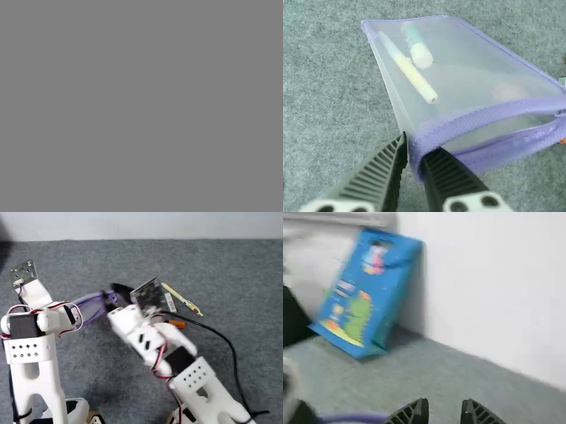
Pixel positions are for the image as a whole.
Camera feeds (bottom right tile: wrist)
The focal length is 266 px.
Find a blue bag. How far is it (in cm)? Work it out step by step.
Pixel: (366, 292)
Edge pixels: (341, 349), (403, 235)
Apparent span = sqrt((403 - 341)**2 + (349 - 235)**2) = 130 px
Actual span ~ 26.0 cm
Distance from the camera = focal length * actual span / apparent span = 266 * 26.0 / 130 = 53.2 cm
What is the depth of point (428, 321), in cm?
60.0
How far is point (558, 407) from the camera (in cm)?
41.9
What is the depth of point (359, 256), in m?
0.585
